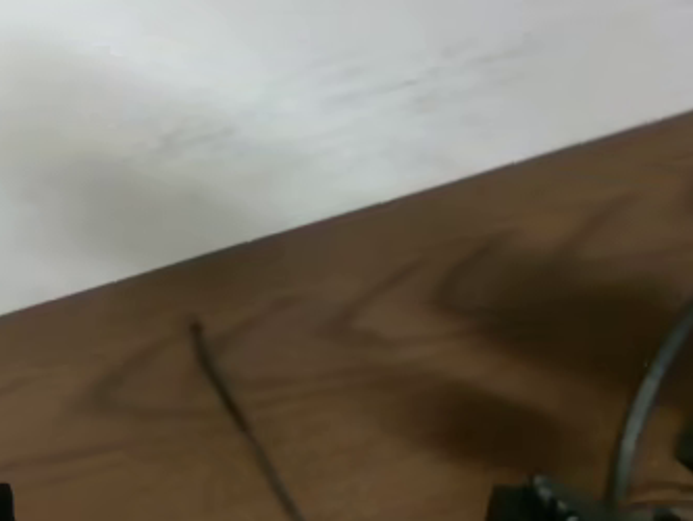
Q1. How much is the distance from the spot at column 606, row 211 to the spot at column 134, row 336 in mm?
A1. 421 mm

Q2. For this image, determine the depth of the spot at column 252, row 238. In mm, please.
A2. 592 mm

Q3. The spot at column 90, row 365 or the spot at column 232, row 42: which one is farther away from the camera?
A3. the spot at column 90, row 365

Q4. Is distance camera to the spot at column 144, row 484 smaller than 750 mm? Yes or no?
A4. yes

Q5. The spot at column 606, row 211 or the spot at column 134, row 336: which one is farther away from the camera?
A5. the spot at column 606, row 211

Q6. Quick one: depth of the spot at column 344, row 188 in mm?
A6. 581 mm

